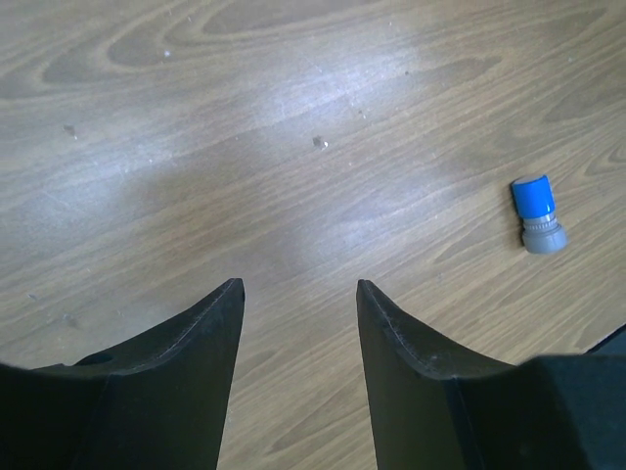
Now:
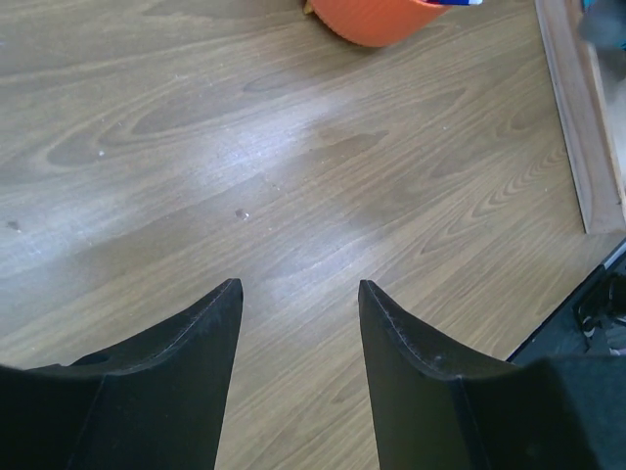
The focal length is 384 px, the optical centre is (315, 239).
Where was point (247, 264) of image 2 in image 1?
[321, 202]
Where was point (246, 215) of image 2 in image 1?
[325, 145]
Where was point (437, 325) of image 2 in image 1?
[525, 296]
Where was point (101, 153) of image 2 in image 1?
[166, 53]
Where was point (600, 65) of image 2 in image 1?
out of view
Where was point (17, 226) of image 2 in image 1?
[73, 132]
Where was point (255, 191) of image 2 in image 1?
[338, 117]
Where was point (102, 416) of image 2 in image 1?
on the gripper
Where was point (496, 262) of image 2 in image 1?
[604, 232]
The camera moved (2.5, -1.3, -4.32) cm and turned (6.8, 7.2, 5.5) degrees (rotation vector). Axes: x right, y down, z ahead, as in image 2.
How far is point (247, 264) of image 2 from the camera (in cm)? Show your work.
Match in image 1: (321, 202)
Lens distortion: small
Corrected for the turn = (321, 202) rotated by (-6.8, -7.2, -5.5) degrees = (271, 250)
Shift in x = 271 - 247 = 24 px
Pixels from centre = 271 - 315 = -44 px
Depth = (focal length * move right - pixels from centre * move ahead) / shift = (384 * 2.5 - (-44) * (-4.32)) / 24 = (960 - 190.08) / 24 = 769.92 / 24 = 32.1 cm
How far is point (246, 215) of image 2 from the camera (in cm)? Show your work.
Match in image 1: (325, 145)
Lens distortion: small
Corrected for the turn = (325, 145) rotated by (-6.8, -7.2, -5.5) degrees = (270, 194)
Shift in x = 270 - 246 = 24 px
Pixels from centre = 270 - 315 = -45 px
Depth = (focal length * move right - pixels from centre * move ahead) / shift = (384 * 2.5 - (-45) * (-4.32)) / 24 = (960 - 194.4) / 24 = 765.6 / 24 = 31.9 cm
